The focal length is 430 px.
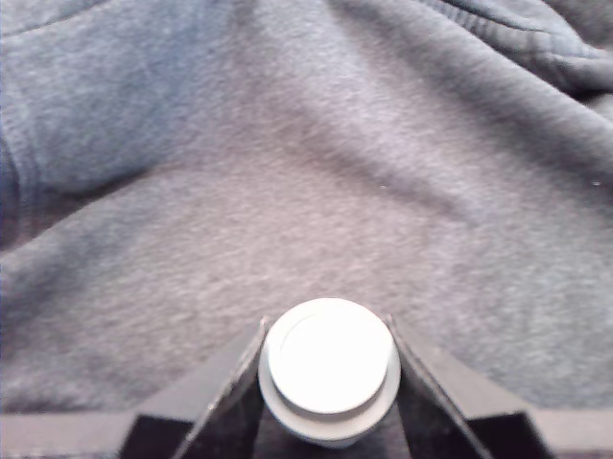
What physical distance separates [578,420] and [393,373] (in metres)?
0.05

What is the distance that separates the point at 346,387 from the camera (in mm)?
98

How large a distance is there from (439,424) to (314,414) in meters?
0.03

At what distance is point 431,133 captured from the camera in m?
0.20

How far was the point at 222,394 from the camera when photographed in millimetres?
88

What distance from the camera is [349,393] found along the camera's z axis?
9.7 centimetres

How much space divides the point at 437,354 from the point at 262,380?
42 mm

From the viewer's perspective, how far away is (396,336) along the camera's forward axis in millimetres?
113

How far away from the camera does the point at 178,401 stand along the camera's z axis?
0.277ft

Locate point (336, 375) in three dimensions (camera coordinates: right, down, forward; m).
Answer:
(0.007, 0.033, 0.100)

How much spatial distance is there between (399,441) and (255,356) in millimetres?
61

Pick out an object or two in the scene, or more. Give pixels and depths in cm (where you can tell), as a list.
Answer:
- capsule (330, 367): 10.1 cm
- dark fleece blanket (306, 172)

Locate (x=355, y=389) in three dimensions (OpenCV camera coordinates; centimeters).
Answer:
(1.1, 3.6, 9.7)

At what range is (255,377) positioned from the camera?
0.11 m

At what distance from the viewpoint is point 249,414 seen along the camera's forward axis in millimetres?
107
